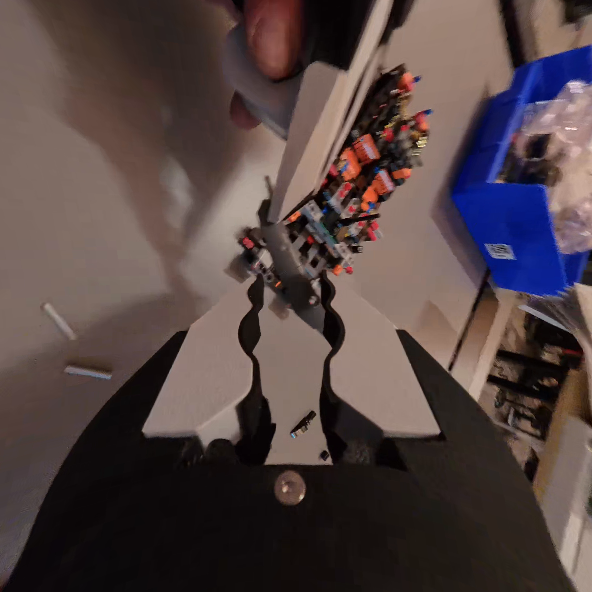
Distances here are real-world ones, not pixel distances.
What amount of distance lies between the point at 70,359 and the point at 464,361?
1.803 ft

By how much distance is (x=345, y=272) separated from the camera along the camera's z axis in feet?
0.924

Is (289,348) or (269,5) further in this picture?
(289,348)

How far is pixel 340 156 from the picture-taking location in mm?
236

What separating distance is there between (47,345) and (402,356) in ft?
0.615

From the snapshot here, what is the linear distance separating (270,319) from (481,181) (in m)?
0.315

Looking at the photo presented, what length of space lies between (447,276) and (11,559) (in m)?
0.505

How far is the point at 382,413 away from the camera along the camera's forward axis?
2.62 inches

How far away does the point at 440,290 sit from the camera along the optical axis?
401mm

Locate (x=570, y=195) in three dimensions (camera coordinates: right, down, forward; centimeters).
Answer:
(37.6, -13.7, 37.8)

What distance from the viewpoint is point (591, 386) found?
0.245m

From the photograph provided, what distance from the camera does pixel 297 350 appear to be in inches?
10.18

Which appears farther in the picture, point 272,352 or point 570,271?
point 570,271

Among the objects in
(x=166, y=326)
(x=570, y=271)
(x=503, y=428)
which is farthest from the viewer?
(x=503, y=428)

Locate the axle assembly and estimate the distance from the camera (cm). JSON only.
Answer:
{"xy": [291, 286], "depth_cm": 14.6}

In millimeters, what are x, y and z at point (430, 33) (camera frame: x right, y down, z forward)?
(151, -296, 314)

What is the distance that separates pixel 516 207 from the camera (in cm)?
33.5

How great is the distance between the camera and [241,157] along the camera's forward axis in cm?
20.4
